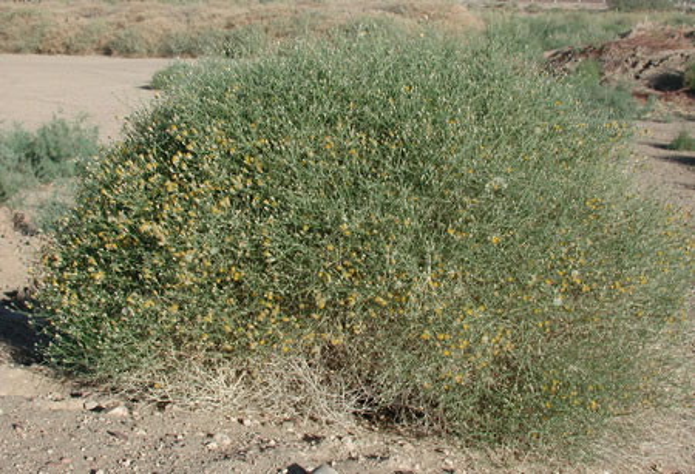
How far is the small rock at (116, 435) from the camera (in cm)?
354.3
